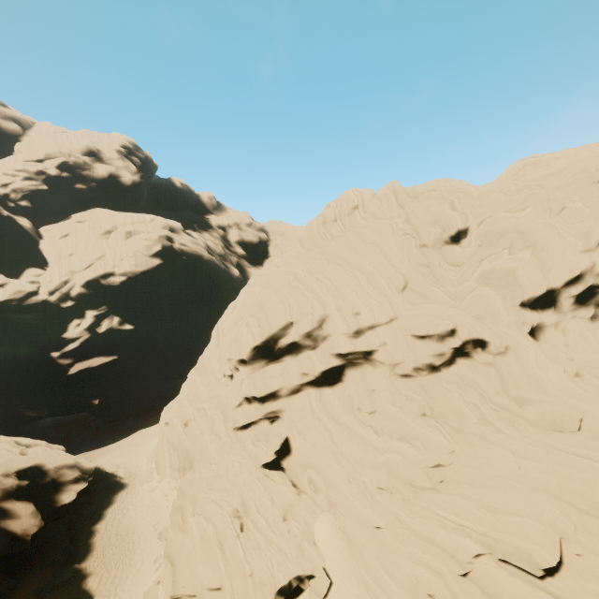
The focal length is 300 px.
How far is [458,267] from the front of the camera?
29.4m

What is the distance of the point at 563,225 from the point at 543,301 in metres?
6.29

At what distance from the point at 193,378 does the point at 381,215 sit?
104ft

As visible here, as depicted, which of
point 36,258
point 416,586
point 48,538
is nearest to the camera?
point 416,586

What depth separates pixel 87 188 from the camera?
6731 centimetres

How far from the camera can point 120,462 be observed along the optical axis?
3847 centimetres

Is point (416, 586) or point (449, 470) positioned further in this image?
point (449, 470)

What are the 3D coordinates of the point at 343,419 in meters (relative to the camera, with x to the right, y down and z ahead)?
(3.90, 10.55, 26.27)

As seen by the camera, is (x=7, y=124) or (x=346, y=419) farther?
(x=7, y=124)

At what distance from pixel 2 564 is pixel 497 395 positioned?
3783cm

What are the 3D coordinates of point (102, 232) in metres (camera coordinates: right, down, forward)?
(-39.72, -13.49, 60.38)

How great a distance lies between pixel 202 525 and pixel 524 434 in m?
22.6

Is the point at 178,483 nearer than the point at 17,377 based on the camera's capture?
Yes

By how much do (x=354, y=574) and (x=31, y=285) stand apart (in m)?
64.0

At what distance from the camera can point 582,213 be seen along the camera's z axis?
23.8 meters

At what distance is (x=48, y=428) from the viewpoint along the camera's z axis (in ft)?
176

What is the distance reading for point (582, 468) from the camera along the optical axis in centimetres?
1727

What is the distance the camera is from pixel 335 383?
27.8 m

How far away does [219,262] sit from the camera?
3019 inches

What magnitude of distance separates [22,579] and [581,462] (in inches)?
1482

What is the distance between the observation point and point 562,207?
24.7 metres

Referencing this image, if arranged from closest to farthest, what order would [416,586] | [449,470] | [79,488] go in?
[416,586] → [449,470] → [79,488]

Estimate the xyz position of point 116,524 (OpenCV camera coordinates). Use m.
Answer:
(-16.59, 20.41, 27.16)
